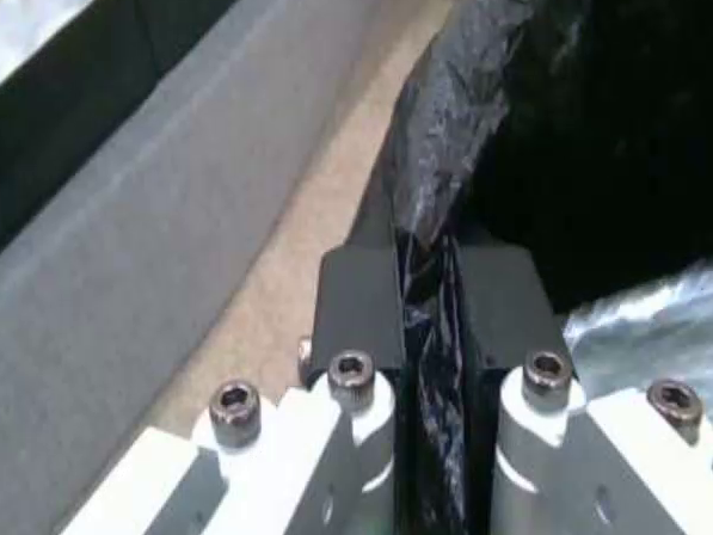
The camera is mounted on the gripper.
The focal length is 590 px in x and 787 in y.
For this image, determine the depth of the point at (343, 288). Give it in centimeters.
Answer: 11.0 cm
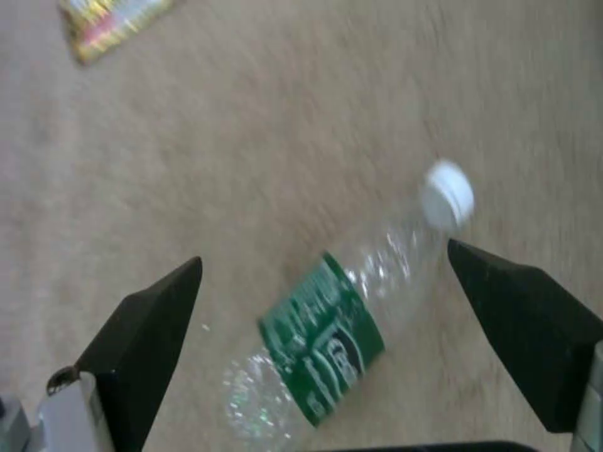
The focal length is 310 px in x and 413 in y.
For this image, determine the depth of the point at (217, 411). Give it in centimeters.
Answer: 23.0 cm
